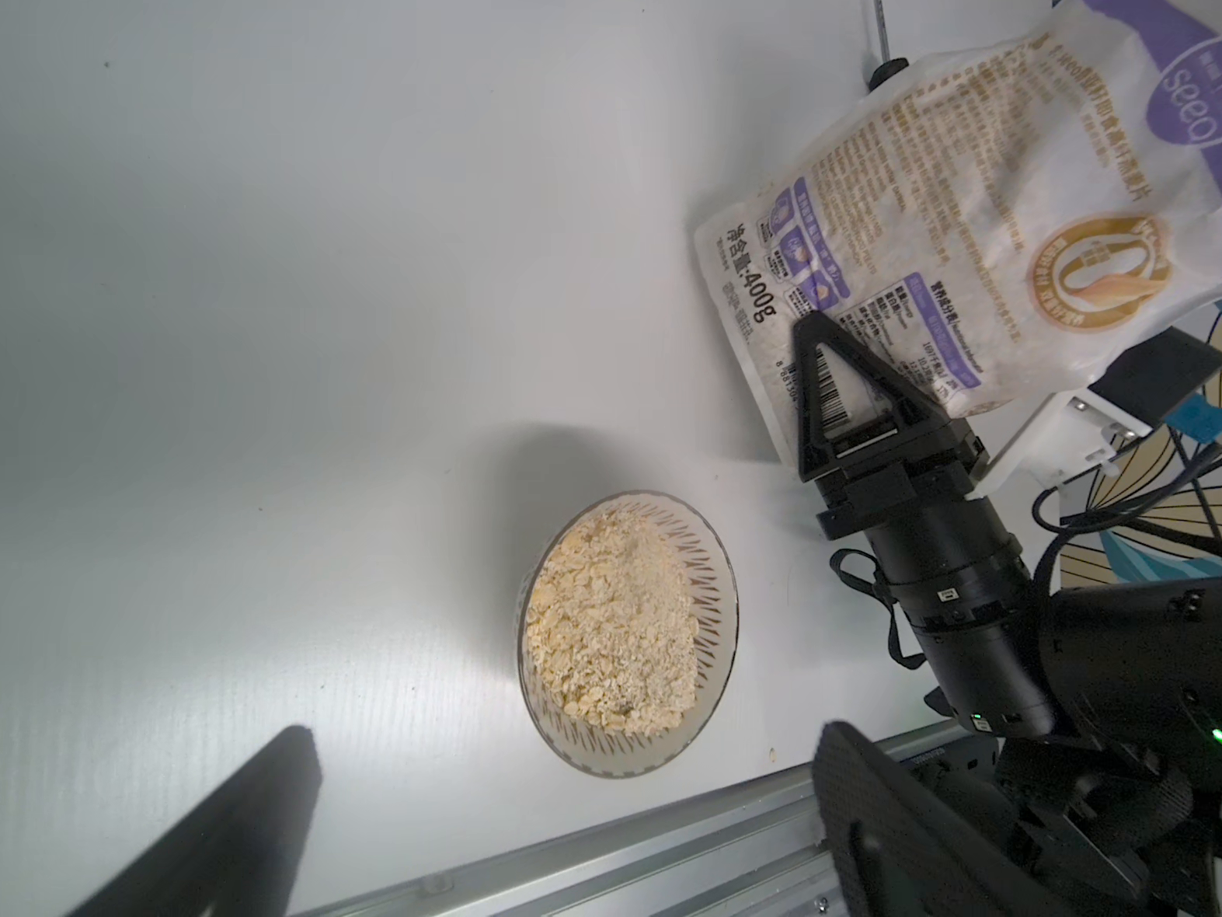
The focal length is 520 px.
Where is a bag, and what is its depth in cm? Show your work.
Pixel: (1060, 186)
Edge pixels: (968, 51), (1108, 365)
Size in the image = sqrt((1108 - 968)**2 + (365 - 51)**2) = 344 px
Physical size ~ 13.5 cm
Depth = focal length * physical size / size in the image = 520 * 13.5 / 344 = 20.4 cm
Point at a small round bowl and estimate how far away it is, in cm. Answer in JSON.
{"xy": [609, 753], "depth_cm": 22.6}
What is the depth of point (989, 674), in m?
0.239
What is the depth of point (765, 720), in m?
0.338
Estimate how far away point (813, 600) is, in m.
0.364
